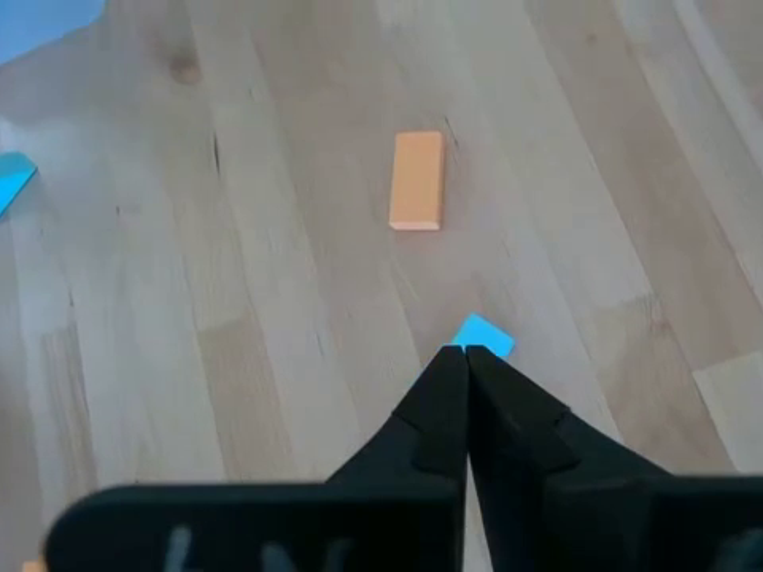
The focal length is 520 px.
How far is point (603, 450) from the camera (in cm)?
6.3
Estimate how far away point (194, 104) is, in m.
0.392
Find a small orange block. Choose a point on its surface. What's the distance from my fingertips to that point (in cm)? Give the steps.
Where the fingertips would meet: pixel (469, 376), depth ~ 10.9 cm
Small orange block: pixel (417, 180), depth ~ 32.6 cm
Ahead = object depth - fingertip depth = 32.6 - 10.9 = 21.7 cm
Right of the fingertips ~ -1.2 cm
Down from the fingertips ~ -8.6 cm
Straight-line distance = sqrt(ahead**2 + right**2 + down**2) = sqrt(21.7**2 + (-1.2)**2 + (-8.6)**2) = 23.4 cm
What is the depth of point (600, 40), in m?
0.330
